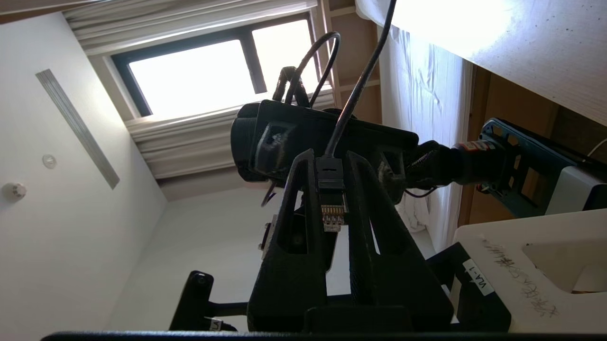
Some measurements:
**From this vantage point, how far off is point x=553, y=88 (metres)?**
0.435

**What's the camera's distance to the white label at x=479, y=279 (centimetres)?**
28.0

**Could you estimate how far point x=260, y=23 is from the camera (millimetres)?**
2403

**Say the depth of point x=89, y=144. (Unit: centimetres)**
211.2

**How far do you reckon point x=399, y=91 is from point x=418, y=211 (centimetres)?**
82.2

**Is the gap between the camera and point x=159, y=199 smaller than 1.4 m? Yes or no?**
no

